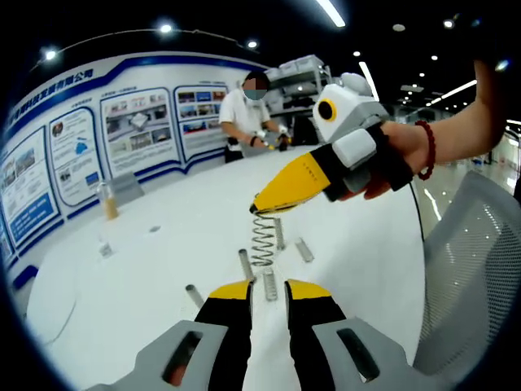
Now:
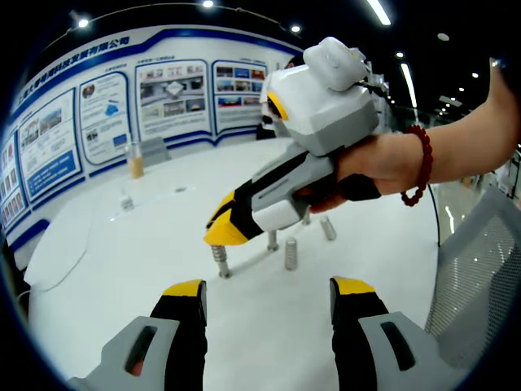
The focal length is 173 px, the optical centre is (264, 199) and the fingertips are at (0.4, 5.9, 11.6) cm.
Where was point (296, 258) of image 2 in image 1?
[275, 287]
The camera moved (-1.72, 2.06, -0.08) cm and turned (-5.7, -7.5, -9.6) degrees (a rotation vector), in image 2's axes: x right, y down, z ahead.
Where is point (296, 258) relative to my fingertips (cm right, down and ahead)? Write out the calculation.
In image 1: (275, 287)
Lens distortion: too large to triangulate
Depth by eye ≈ 22.2 cm
Right of the camera ≈ 4.3 cm
Down from the camera ≈ 7.9 cm
From the fingertips = (right, down, depth) - fingertips = (4.3, 7.9, 22.2) - (0.4, 5.9, 11.6) = (3.9, 2.0, 10.6) cm
Between the fingers? no
